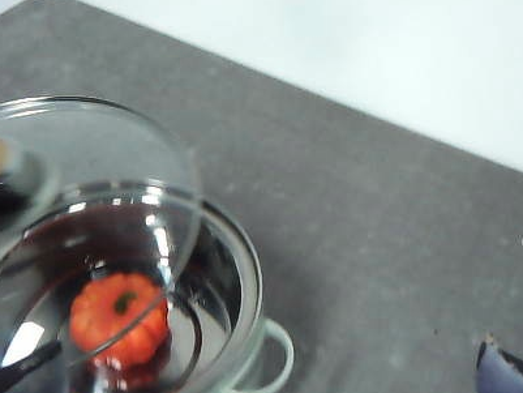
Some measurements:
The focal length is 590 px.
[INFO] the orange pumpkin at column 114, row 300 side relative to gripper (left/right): Left.
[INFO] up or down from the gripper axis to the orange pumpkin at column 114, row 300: Down.
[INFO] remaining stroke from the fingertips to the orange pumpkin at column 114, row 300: 12.5 inches.
